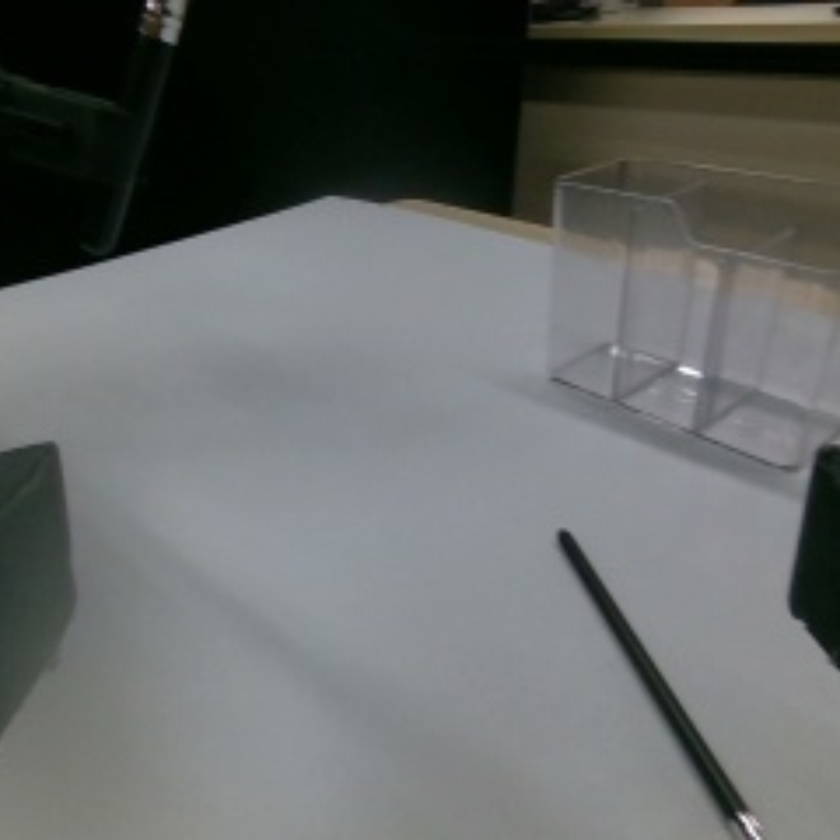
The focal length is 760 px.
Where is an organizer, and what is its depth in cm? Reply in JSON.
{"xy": [726, 306], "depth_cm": 29.7}
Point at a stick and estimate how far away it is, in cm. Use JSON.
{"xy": [656, 691], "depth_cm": 21.6}
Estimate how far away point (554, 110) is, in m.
1.67
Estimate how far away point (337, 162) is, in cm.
131.6
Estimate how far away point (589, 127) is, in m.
1.63
